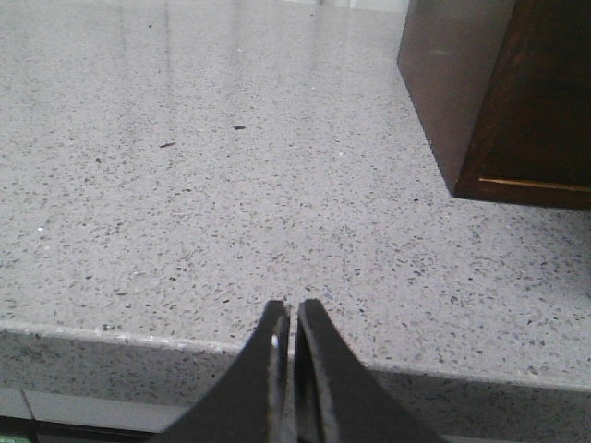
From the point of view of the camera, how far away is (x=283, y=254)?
0.703 ft

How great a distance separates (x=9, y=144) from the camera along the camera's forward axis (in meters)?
0.282

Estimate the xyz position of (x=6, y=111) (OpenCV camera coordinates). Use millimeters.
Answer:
(-201, -64, 320)

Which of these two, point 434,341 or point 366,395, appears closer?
point 366,395

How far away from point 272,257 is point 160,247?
0.053 metres

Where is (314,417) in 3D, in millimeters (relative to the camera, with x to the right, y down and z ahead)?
(3, 38, 80)

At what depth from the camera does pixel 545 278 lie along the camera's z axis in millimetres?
212

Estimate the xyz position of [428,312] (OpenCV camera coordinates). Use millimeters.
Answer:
(55, 45, 190)

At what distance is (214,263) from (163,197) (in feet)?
0.199

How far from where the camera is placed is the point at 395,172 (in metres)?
0.285

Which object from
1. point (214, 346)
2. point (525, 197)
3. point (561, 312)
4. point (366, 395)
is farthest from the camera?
point (525, 197)

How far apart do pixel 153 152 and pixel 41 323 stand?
13.5 cm

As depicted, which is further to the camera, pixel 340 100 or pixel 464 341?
pixel 340 100

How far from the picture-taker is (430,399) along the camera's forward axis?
0.173 metres

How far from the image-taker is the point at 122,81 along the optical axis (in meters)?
0.379

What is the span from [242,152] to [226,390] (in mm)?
235

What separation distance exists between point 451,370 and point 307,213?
0.105 m

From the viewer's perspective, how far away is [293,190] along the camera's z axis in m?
0.261

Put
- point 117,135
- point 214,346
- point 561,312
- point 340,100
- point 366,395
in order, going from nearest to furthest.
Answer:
point 366,395 → point 214,346 → point 561,312 → point 117,135 → point 340,100

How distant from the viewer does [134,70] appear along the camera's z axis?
0.402 metres

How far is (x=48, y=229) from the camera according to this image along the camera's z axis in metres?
0.219
